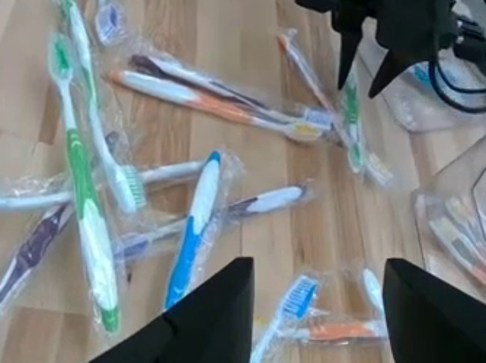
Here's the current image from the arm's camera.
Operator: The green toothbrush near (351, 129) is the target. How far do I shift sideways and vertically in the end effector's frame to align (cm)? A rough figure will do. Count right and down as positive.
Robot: [6, 4]
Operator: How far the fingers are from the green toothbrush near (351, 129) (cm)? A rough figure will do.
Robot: 36
